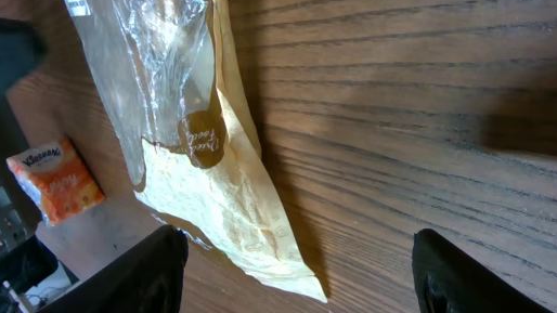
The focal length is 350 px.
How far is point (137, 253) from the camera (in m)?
0.075
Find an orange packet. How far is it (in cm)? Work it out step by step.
Location: (55, 181)
Endpoints: (35, 148), (76, 213)
Apparent size = sqrt((76 - 35)**2 + (213 - 148)**2) = 77 px
True size ~ 7.3 cm
Depth = focal length * true size / apparent size = 350 * 7.3 / 77 = 33.2 cm
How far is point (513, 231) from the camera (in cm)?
11.1
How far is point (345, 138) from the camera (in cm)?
13.8
